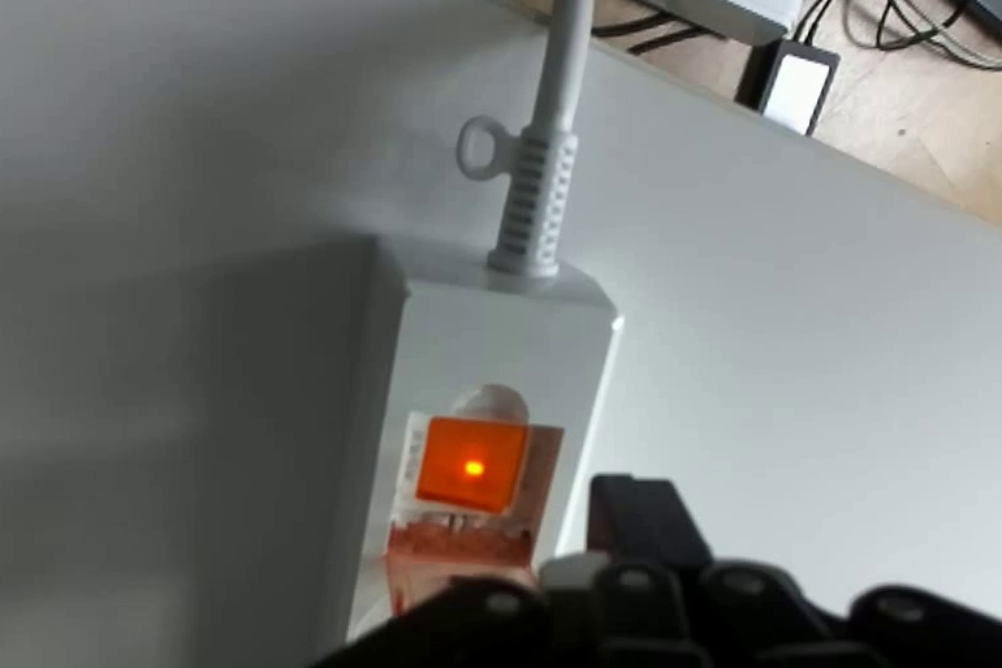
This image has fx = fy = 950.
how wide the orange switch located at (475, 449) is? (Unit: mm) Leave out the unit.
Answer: 21
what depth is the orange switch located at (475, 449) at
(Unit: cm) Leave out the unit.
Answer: 20.4
